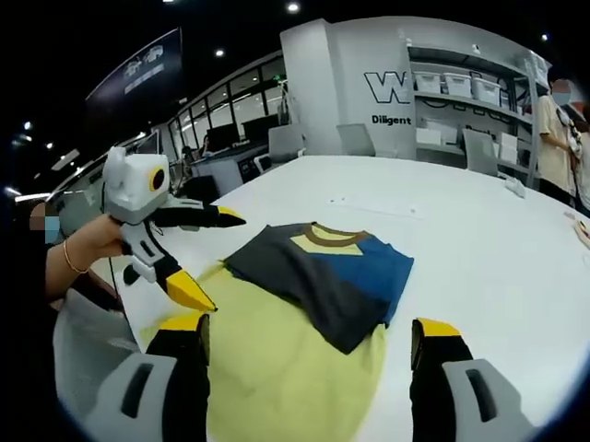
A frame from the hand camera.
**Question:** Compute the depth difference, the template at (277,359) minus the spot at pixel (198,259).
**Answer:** -8.1 inches

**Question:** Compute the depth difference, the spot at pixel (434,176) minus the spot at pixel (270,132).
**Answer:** -60.9 inches

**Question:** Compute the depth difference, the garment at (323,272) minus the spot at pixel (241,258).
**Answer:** -2.1 inches

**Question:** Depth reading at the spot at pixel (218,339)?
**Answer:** 9.1 inches

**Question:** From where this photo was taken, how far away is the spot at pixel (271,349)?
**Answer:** 8.5 inches

